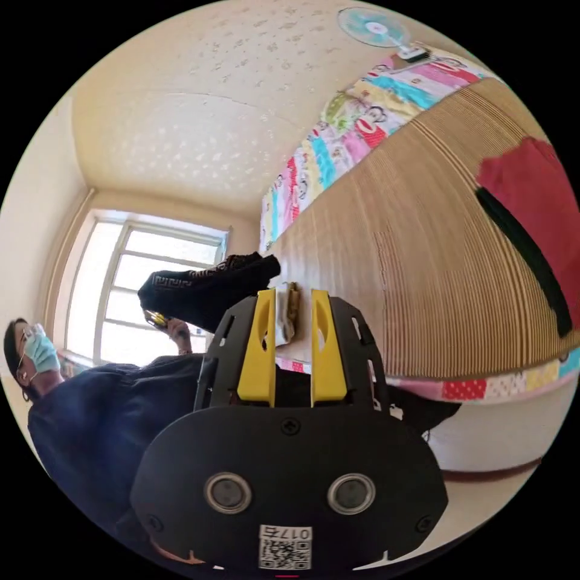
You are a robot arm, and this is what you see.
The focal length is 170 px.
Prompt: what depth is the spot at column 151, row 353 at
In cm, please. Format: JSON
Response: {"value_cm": 150.1}

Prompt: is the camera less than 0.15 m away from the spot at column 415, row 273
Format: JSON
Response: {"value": false}

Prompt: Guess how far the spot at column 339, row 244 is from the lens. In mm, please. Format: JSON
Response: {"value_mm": 638}

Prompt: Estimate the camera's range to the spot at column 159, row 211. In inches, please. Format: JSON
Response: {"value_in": 61.4}

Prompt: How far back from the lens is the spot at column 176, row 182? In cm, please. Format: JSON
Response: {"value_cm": 139.5}

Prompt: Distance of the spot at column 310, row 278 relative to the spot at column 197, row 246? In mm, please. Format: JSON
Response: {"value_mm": 1900}

